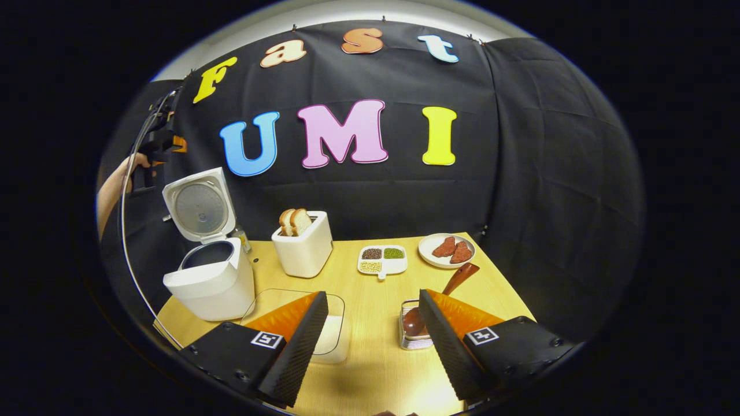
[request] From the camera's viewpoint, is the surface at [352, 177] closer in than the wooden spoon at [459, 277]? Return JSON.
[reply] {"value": false}
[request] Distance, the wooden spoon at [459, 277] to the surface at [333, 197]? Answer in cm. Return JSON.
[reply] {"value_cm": 62.2}
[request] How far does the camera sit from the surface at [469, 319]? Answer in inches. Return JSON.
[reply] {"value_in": 3.2}
